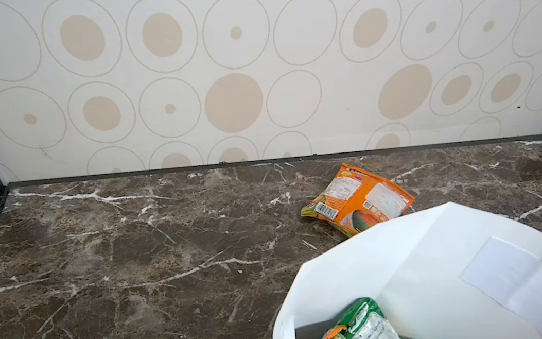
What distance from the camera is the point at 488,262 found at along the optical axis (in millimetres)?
239

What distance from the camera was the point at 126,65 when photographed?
54.0 centimetres

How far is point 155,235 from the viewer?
20.31 inches

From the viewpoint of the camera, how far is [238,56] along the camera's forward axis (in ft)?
1.913

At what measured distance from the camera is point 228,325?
42.3 centimetres

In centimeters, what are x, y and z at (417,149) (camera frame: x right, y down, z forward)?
(29.8, -3.2, 75.2)

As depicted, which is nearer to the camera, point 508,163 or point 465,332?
point 465,332

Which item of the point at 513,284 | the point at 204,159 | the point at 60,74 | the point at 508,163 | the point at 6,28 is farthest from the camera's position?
the point at 508,163

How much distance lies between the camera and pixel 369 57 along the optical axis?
65.0cm

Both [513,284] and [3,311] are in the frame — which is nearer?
[513,284]

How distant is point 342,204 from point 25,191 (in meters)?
0.528

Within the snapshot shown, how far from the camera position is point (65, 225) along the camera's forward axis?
51.0 cm

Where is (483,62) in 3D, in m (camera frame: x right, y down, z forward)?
(0.395, -0.181, 0.718)

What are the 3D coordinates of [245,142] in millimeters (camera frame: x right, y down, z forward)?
(-53, -44, 684)

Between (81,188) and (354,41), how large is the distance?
52.0cm

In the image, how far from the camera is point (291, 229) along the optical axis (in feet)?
1.826

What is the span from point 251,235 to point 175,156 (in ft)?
0.746

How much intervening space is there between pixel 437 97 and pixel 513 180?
0.206 m

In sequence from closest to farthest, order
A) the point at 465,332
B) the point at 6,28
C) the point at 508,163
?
the point at 465,332 → the point at 6,28 → the point at 508,163

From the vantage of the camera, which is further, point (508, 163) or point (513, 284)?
point (508, 163)

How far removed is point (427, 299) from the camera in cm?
27.7

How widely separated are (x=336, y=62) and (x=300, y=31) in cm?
8.9

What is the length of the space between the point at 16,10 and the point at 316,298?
1.672 feet
